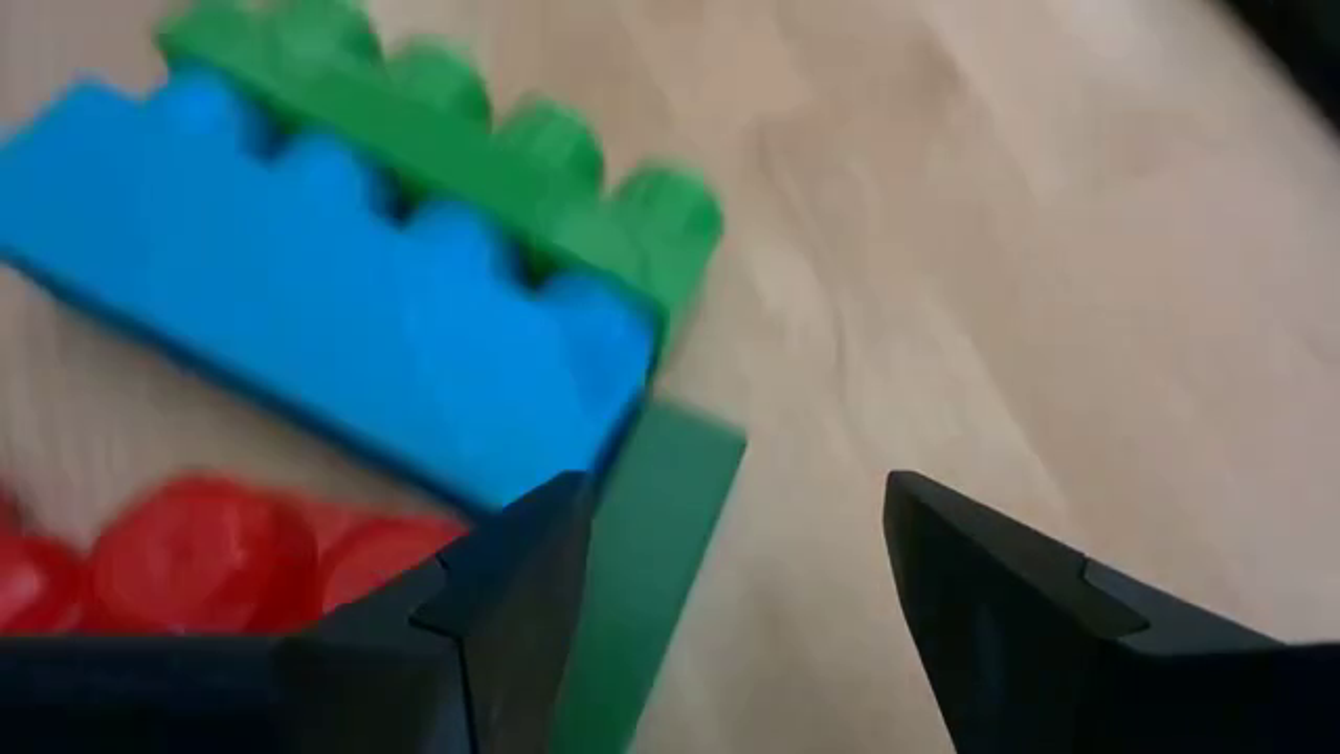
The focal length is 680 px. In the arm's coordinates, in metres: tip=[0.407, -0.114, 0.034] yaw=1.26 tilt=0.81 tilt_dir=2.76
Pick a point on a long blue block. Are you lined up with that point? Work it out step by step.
Long blue block: pixel (336, 315)
Going straight down, the gripper lands at: (721, 535)
Offset right in the image: about -0.072 m
Offset up in the image: about 0.032 m
Image right, in the arm's axes = (cos(yaw), sin(yaw)) = (cos(1.26), sin(1.26)) = (0.306, 0.952)
Image up, in the arm's axes = (-sin(yaw), cos(yaw)) = (-0.952, 0.306)
Move = offset right * image right + offset up * image up = -0.072 * (0.306, 0.952) + 0.032 * (-0.952, 0.306) = (-0.052, -0.059) m
New position = tip + move = (0.407, -0.114) + (-0.052, -0.059) = (0.355, -0.173) m
Distance to move = sqrt((-0.052)^2 + (-0.059)^2) = 0.079 m
Lined up (within 0.02 m)? 0.079 >= 0.02, so no
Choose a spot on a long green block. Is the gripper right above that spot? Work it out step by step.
Long green block: pixel (451, 149)
Going straight down, the gripper lands at: (721, 535)
Offset right in the image: about -0.057 m
Offset up in the image: about 0.073 m
Image right, in the arm's axes = (cos(yaw), sin(yaw)) = (cos(1.26), sin(1.26)) = (0.306, 0.952)
Image up, in the arm's axes = (-sin(yaw), cos(yaw)) = (-0.952, 0.306)
Move = offset right * image right + offset up * image up = -0.057 * (0.306, 0.952) + 0.073 * (-0.952, 0.306) = (-0.087, -0.032) m
New position = tip + move = (0.407, -0.114) + (-0.087, -0.032) = (0.320, -0.146) m
Distance to move = sqrt((-0.087)^2 + (-0.032)^2) = 0.093 m
Lined up (within 0.02 m)? 0.093 >= 0.02, so no
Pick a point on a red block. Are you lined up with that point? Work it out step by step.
Red block: pixel (189, 558)
Going straight down, the gripper lands at: (721, 535)
Offset right in the image: about -0.082 m
Offset up in the image: about -0.012 m
Image right, in the arm's axes = (cos(yaw), sin(yaw)) = (cos(1.26), sin(1.26)) = (0.306, 0.952)
Image up, in the arm's axes = (-sin(yaw), cos(yaw)) = (-0.952, 0.306)
Move = offset right * image right + offset up * image up = -0.082 * (0.306, 0.952) + (-0.012) * (-0.952, 0.306) = (-0.014, -0.082) m
New position = tip + move = (0.407, -0.114) + (-0.014, -0.082) = (0.393, -0.196) m
Distance to move = sqrt((-0.014)^2 + (-0.082)^2) = 0.083 m
Lined up (within 0.02 m)? 0.083 >= 0.02, so no
